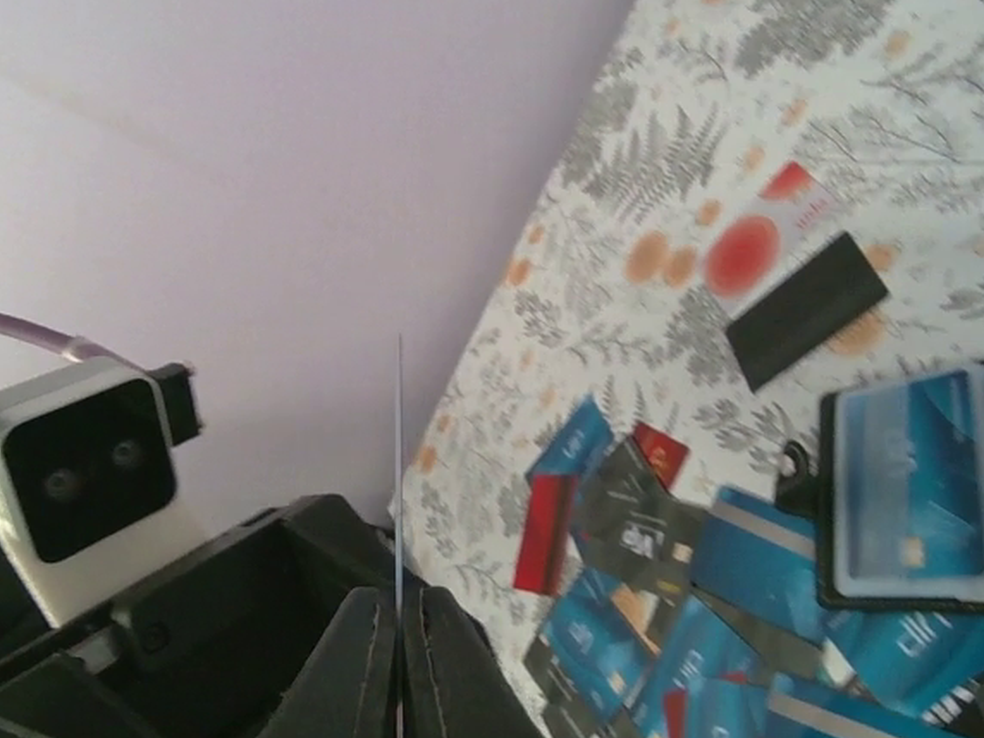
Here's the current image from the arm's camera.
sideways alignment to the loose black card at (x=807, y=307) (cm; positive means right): +21
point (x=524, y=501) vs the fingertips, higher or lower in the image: higher
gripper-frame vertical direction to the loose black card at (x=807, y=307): down
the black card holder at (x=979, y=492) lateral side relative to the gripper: right
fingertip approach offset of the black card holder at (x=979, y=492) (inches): 7
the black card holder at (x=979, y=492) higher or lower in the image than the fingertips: higher
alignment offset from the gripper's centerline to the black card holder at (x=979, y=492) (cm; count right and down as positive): [+22, +10]
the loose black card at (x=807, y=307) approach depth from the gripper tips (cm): 30
